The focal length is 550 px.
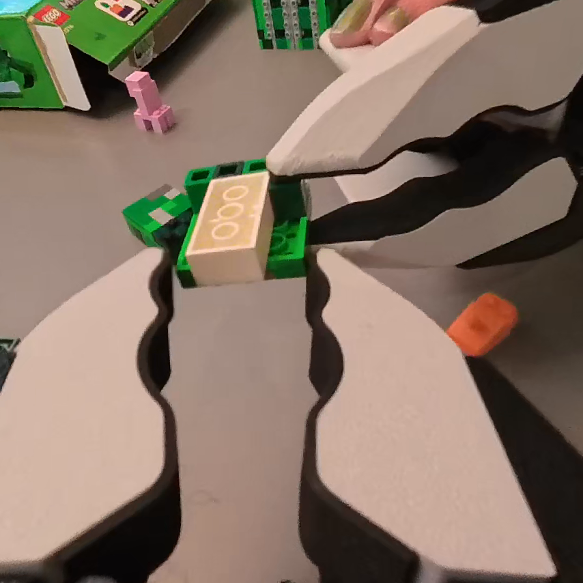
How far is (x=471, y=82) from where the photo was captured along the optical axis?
0.445 ft

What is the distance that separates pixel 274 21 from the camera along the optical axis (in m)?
0.45

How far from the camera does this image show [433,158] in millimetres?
193

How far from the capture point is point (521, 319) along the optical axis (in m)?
0.24

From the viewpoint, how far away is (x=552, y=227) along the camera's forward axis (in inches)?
7.14

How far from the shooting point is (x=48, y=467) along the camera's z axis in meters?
0.07

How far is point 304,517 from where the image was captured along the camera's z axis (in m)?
0.08

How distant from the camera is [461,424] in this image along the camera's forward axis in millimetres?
84
